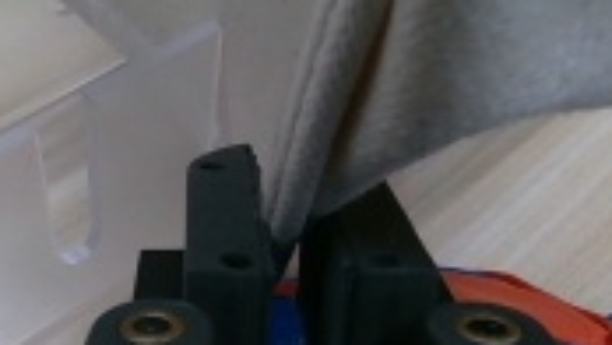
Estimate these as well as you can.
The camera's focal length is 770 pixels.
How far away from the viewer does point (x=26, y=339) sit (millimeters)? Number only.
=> 159
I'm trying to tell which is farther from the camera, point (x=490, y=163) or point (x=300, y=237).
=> point (x=490, y=163)
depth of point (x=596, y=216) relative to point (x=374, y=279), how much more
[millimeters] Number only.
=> 124
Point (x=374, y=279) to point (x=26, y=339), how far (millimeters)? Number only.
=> 104
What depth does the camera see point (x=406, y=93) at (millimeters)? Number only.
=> 88
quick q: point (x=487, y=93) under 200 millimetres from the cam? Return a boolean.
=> True
